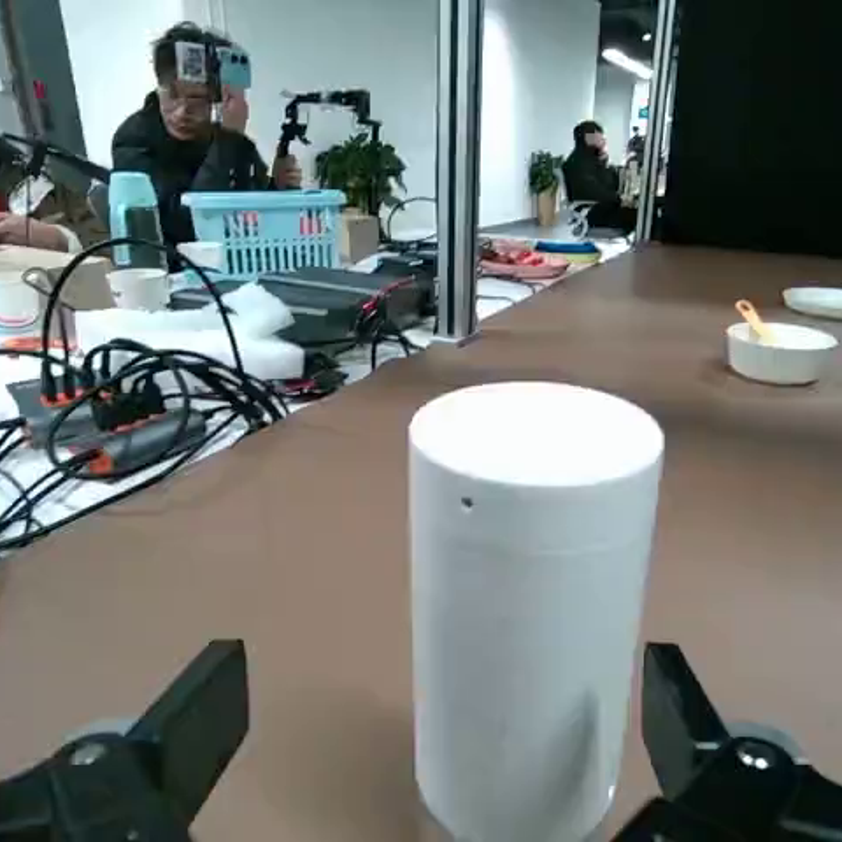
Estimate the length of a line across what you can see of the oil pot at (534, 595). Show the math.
True size: about 5.7 cm
Opposite edges: (411, 612), (642, 612)
Size in the image = 642 - 411 = 231 px
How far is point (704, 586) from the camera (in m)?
0.40
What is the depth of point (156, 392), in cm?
57.1
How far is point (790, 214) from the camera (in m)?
1.74
